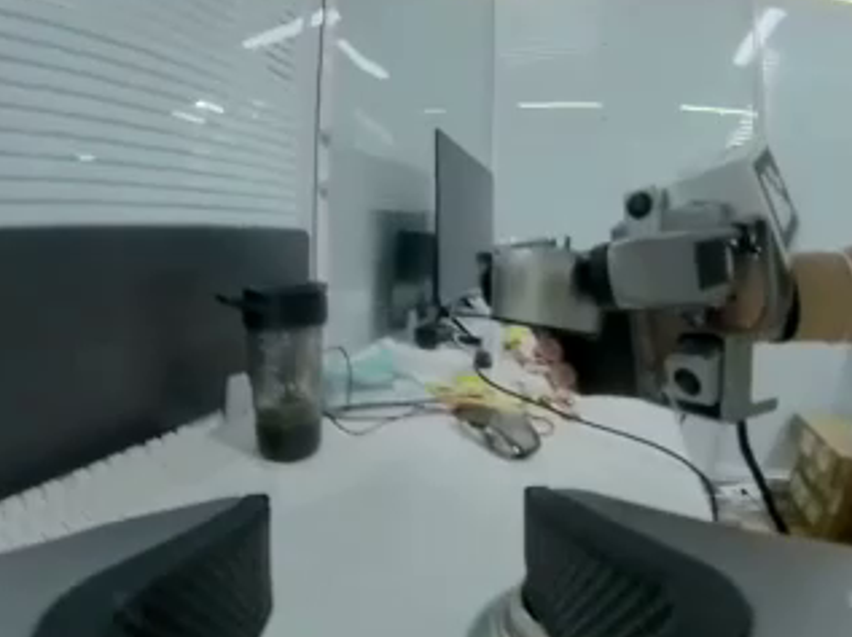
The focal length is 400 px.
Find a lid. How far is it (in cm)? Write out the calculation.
Location: (270, 307)
Edge pixels: (235, 308), (326, 304)
Span in pixels = sqrt((326 - 235)^2 + (308 - 304)^2) = 91 px
True span: about 9.1 cm
Depth = focal length * true span / span in pixels = 400 * 9.1 / 91 = 40.0 cm
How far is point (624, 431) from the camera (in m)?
0.49
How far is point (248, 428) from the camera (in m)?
0.48
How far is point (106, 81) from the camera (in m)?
0.34
